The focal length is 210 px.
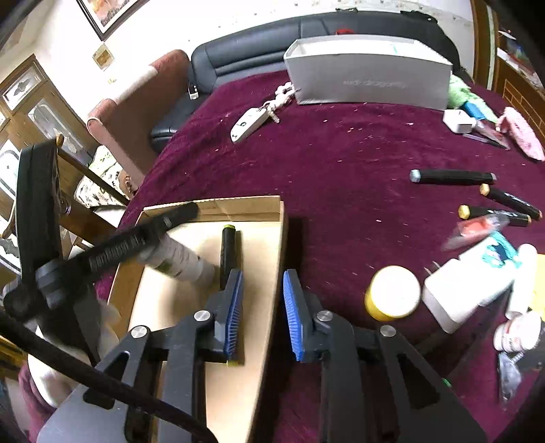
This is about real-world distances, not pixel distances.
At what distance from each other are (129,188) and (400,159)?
1580 millimetres

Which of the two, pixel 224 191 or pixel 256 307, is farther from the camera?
pixel 224 191

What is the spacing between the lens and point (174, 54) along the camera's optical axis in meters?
1.119

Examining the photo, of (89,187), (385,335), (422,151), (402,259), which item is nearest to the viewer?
(385,335)

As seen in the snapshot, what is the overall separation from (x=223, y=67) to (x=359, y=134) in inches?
51.35

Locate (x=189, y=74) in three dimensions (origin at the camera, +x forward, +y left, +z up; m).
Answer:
(1.188, 0.524, 1.090)

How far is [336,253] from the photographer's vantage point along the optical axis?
0.190 metres

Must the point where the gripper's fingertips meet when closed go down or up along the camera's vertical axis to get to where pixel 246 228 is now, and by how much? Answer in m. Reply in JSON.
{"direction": "up", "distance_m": 0.031}

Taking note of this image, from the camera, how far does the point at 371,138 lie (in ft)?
0.809

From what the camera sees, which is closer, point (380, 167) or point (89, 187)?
point (380, 167)

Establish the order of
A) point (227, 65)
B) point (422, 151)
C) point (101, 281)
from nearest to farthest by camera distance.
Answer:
point (422, 151), point (101, 281), point (227, 65)

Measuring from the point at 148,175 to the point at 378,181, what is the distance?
39.2cm

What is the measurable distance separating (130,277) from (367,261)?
283mm

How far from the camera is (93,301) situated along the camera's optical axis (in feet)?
0.337

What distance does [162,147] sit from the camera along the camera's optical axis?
1.162m

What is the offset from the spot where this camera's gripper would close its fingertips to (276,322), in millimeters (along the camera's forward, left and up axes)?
(44, -12, -52)

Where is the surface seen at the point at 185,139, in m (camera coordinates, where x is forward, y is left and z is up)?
(0.384, 0.155, 0.171)

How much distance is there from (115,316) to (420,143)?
0.392m

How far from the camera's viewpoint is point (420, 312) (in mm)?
133

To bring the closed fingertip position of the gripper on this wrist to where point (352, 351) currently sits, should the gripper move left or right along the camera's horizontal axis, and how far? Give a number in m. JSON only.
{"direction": "right", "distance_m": 0.031}

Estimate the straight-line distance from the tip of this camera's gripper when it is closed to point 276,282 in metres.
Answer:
0.031

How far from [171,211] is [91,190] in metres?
2.133

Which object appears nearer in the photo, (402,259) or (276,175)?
(402,259)

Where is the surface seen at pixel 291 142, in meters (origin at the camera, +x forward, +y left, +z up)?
(0.289, -0.044, 0.118)

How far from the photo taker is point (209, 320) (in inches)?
3.12

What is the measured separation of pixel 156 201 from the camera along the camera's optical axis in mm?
317

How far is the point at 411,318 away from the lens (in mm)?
134
